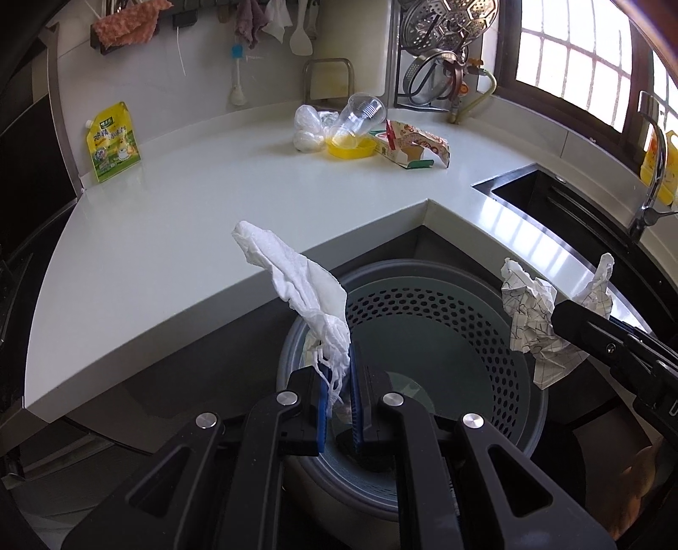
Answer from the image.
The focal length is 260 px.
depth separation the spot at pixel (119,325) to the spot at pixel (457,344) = 183 millimeters
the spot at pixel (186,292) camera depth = 171 millimeters
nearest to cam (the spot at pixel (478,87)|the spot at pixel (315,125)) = the spot at pixel (315,125)
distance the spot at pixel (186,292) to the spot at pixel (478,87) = 908 millimeters
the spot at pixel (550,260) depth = 208 millimeters
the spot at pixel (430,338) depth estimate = 355 millimeters
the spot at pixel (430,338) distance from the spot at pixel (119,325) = 370 millimeters
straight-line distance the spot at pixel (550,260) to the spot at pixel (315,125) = 369 millimeters
